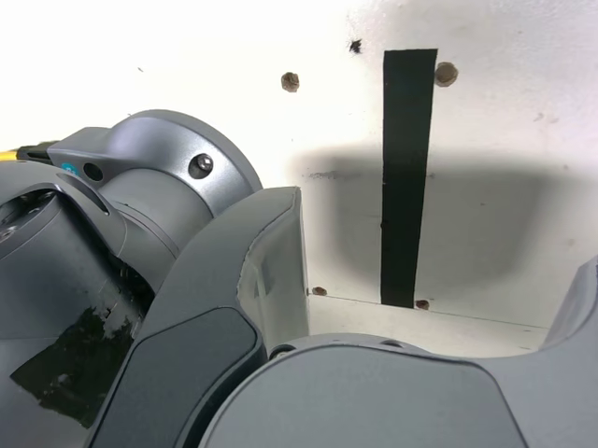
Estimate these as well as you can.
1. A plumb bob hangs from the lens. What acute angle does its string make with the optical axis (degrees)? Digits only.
41
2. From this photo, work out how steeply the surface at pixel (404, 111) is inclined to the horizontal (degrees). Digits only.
1
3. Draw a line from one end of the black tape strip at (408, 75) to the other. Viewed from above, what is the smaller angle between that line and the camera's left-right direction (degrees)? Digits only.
83
